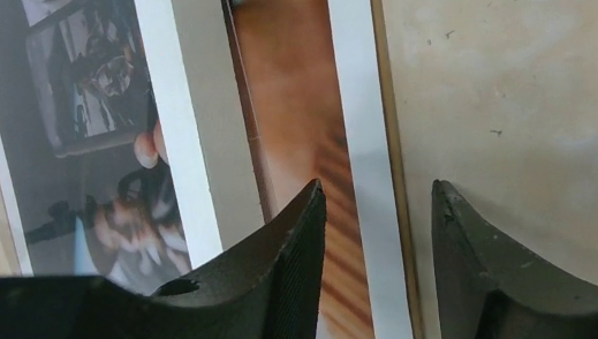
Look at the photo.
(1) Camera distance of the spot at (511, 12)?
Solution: The depth is 12.1 cm.
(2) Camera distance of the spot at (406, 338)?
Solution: The depth is 16.9 cm.
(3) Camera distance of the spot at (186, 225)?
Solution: The depth is 20.6 cm.
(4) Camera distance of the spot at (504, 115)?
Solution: The depth is 12.9 cm.
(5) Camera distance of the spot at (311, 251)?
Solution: The depth is 11.6 cm.
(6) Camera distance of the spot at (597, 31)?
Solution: The depth is 10.8 cm.
